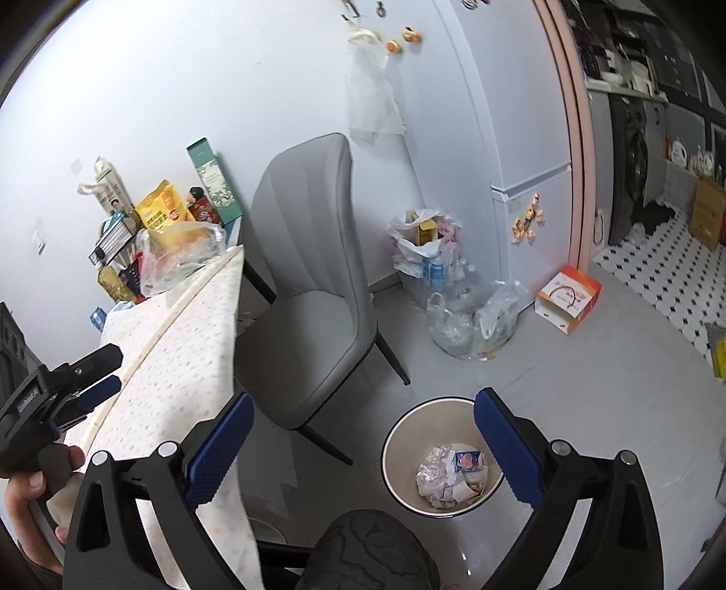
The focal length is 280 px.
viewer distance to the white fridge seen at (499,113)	55 centimetres
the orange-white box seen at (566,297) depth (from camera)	90 centimetres
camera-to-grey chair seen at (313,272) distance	88 centimetres
